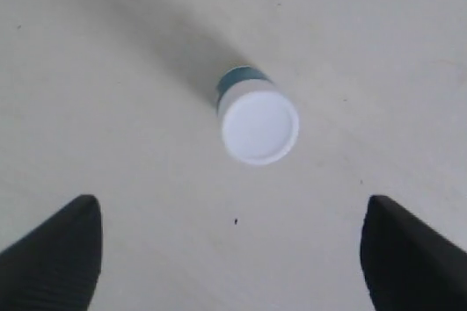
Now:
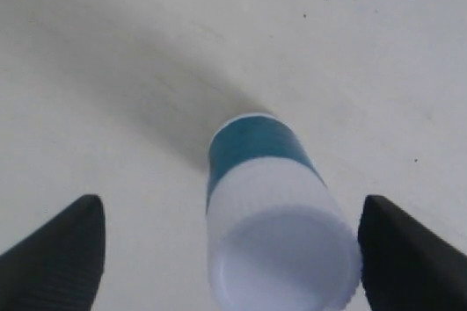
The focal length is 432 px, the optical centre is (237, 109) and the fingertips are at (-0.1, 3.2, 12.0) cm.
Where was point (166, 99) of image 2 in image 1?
[192, 56]
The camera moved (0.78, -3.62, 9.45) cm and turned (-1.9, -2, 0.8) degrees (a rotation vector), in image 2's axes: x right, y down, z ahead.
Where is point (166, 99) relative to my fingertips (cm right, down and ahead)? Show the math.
In image 1: (192, 56)
Lens distortion: small
With the camera's turn undone = (192, 56) rotated by (1.9, 2, -0.8) degrees = (206, 42)
Shift in y = 42 − 99 = -57 px
Pixels from centre = 42 − 109 = -67 px
Depth = (focal length × move down − pixels from centre × move ahead) ÷ shift = (432 × (-3.62) − (-67) × 9.45) ÷ (-57) = (-1563.84 − (-633.15)) ÷ (-57) = -930.69 ÷ (-57) = 16.3 cm
Right of the camera = (x − centre x) × depth ÷ focal length = (166 − 237) × 16.3 ÷ 432 = -2.7 cm
Down from the camera = (y − centre y) × depth ÷ focal length = (99 − 109) × 16.3 ÷ 432 = -0.4 cm
Offset = (right, down, depth) − fingertips = (-2.7, -0.4, 16.3) − (-0.1, 3.2, 12.0) = (-2.6, -3.6, 4.3) cm
Between the fingers? no
